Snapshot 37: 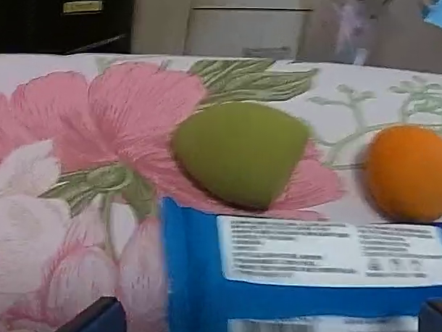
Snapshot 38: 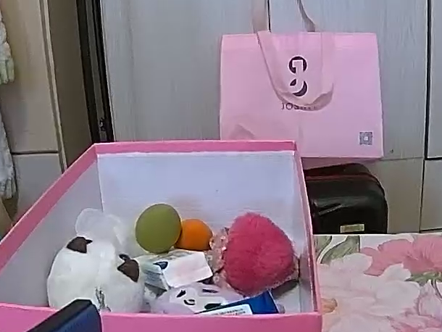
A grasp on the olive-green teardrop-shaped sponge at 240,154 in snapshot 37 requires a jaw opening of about 0.047 meters.
